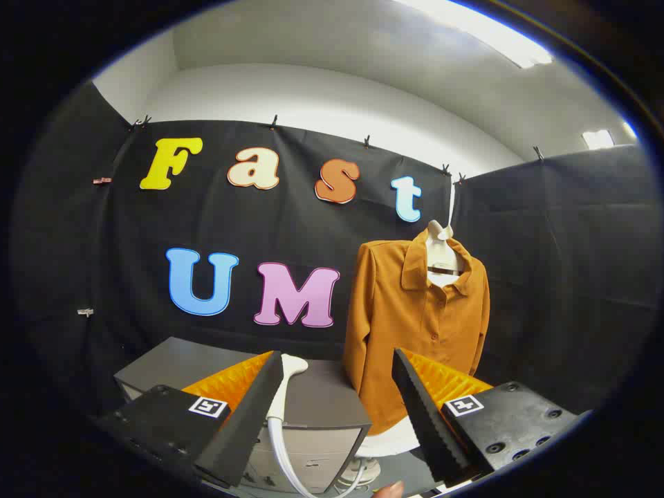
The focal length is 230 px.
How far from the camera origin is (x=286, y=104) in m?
1.022

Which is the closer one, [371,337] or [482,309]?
[371,337]

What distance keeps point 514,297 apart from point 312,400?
3.197ft

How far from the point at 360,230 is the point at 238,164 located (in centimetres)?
68.8

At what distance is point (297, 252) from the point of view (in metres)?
0.988

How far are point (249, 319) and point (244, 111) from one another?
1233 millimetres

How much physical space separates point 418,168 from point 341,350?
125.7 centimetres

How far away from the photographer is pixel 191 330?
81.6 centimetres

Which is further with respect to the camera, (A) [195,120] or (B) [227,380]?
(A) [195,120]

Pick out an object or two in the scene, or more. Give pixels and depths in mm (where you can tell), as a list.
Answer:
- grey cabinet (313, 405): 377 mm
- hanger (442, 252)
- garment steamer (290, 369): 500 mm

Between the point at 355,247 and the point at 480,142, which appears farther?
the point at 480,142

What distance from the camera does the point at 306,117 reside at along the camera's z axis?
104.4cm

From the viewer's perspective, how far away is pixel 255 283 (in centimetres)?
92.8

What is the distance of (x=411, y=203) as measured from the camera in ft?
3.872

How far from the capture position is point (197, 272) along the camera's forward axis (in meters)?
0.847

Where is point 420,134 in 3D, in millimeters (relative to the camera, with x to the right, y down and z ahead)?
(587, -899, 1269)

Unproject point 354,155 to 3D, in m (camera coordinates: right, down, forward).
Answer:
(0.114, -0.564, 1.099)

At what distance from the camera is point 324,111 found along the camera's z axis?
42.51 inches
